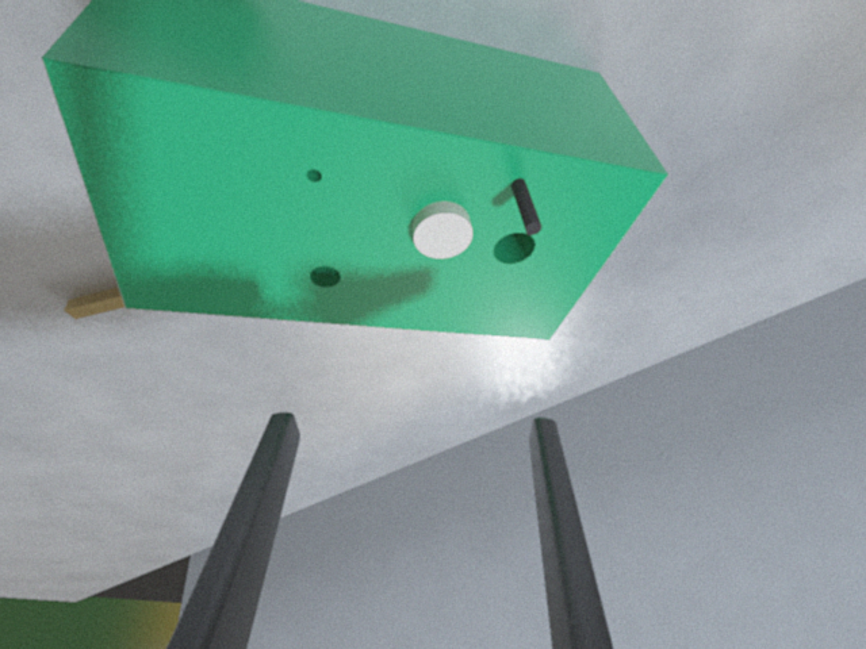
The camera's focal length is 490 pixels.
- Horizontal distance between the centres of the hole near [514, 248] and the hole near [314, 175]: 79 mm
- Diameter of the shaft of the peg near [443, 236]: 21 mm
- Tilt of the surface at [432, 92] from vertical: 0°
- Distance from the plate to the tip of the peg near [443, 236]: 6 mm
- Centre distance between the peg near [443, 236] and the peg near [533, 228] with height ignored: 30 mm
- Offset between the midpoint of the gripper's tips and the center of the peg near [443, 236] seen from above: 17 mm
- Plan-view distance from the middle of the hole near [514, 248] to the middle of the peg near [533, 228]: 30 mm
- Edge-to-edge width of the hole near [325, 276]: 12 mm
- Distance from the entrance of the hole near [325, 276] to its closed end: 6 mm
